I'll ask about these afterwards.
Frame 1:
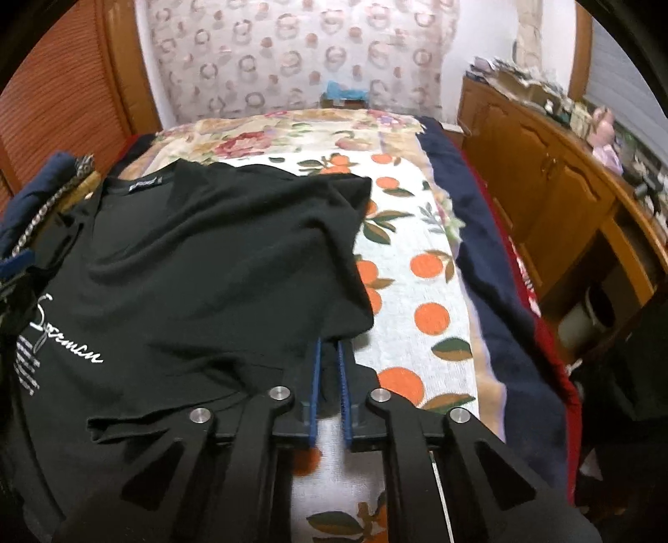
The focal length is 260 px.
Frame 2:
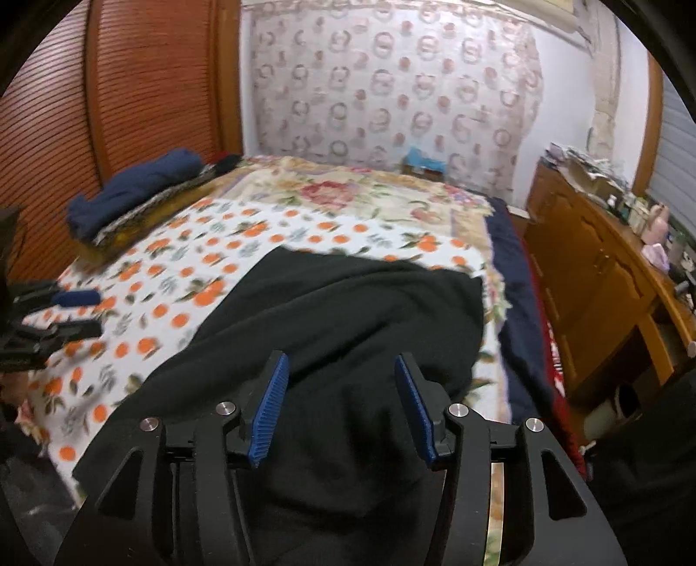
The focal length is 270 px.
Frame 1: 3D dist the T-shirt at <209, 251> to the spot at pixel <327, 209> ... 9 cm
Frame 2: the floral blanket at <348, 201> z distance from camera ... 109 cm
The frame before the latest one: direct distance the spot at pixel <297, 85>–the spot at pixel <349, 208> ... 191 cm
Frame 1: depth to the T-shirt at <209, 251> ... 16 cm
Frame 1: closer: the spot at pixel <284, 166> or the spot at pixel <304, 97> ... the spot at pixel <284, 166>
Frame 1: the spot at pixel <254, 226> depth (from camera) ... 18 cm
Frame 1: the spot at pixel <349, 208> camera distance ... 18 cm
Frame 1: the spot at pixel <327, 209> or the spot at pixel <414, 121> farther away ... the spot at pixel <414, 121>
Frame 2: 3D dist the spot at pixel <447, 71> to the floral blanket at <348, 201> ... 138 cm
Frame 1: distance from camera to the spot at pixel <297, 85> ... 150 cm
